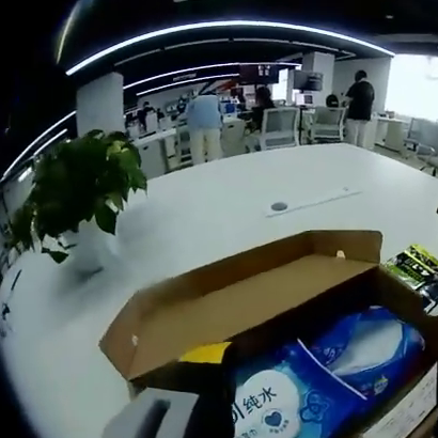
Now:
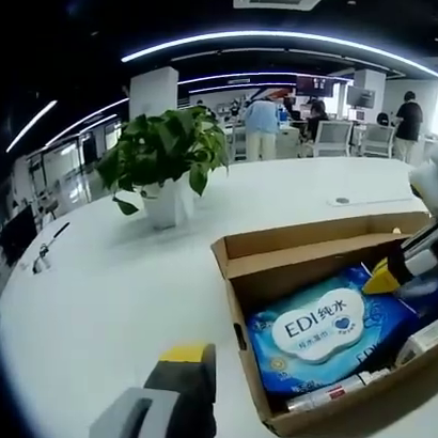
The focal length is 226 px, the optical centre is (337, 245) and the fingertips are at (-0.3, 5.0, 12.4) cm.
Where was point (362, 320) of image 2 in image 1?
[298, 413]
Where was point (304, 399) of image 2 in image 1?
out of view
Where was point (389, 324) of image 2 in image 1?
[332, 419]
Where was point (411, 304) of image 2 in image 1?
[361, 386]
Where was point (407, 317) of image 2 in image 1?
[356, 407]
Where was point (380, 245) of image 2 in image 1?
[310, 300]
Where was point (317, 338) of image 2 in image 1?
[246, 436]
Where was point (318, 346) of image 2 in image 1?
out of view
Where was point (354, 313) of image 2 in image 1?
[286, 406]
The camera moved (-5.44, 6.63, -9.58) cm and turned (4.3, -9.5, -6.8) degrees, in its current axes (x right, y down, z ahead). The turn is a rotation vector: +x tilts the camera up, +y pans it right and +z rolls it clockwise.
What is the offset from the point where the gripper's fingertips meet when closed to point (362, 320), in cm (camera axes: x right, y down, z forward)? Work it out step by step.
Match in image 1: (298, 413)
Lens distortion: too large to triangulate
Depth: about 23.9 cm
Right of the camera: about 2.8 cm
Down from the camera: about 8.3 cm
From the fingertips = (right, down, depth) - fingertips = (2.8, 8.3, 23.9) - (-0.3, 5.0, 12.4) = (3.1, 3.3, 11.5) cm
Would closing now pinch that exact spot? no
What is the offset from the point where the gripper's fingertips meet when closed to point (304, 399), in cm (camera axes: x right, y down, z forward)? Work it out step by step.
Match in image 1: out of view, so can't triangulate
Depth: about 17.4 cm
Right of the camera: about -3.0 cm
Down from the camera: about 14.3 cm
From the fingertips = (right, down, depth) - fingertips = (-3.0, 14.3, 17.4) - (-0.3, 5.0, 12.4) = (-2.7, 9.3, 5.0) cm
Would closing now pinch that exact spot? no
